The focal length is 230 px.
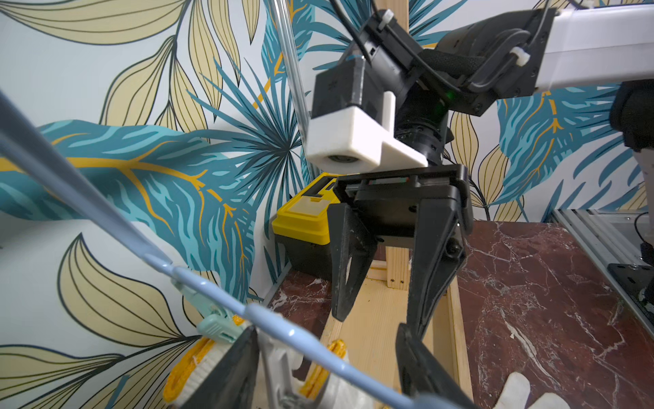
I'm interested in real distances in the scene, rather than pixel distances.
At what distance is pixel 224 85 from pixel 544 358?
77.0cm

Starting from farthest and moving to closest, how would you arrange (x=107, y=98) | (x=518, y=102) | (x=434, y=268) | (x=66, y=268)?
(x=518, y=102), (x=107, y=98), (x=66, y=268), (x=434, y=268)

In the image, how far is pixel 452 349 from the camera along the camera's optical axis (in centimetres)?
38.1

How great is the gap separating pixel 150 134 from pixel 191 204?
127 millimetres

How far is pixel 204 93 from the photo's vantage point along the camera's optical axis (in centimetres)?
45.8

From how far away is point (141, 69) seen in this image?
0.358 metres

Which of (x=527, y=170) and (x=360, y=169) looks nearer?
(x=360, y=169)

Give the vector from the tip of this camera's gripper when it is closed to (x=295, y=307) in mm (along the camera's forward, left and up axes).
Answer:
(457, 76, -185)

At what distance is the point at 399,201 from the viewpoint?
0.534 ft

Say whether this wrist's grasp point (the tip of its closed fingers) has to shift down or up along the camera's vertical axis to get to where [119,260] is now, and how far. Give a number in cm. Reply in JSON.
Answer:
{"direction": "down", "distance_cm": 2.7}

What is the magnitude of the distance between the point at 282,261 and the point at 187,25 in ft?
1.856

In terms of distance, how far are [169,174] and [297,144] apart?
1.459 feet

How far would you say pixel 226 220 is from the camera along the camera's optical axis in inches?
20.11

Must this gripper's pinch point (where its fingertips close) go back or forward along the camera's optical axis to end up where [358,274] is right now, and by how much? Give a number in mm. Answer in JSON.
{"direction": "forward", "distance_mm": 100}

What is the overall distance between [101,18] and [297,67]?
48.7 centimetres

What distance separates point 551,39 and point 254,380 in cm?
28.9

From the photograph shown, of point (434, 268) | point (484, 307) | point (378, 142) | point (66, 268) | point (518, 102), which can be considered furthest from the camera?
point (518, 102)

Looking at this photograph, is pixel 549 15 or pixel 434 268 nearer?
pixel 434 268

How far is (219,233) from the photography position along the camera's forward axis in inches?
19.34

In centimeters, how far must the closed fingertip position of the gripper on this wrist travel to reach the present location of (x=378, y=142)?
8.4

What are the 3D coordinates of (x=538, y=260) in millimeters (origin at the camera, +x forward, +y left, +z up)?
(539, -500, -125)

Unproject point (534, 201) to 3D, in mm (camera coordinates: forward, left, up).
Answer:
(677, -616, 6)

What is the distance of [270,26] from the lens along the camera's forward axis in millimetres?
640

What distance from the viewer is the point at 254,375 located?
0.088 m

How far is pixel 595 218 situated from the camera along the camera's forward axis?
609 millimetres

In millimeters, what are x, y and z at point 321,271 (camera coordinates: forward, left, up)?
(589, 13, -165)

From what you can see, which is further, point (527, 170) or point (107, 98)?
point (527, 170)
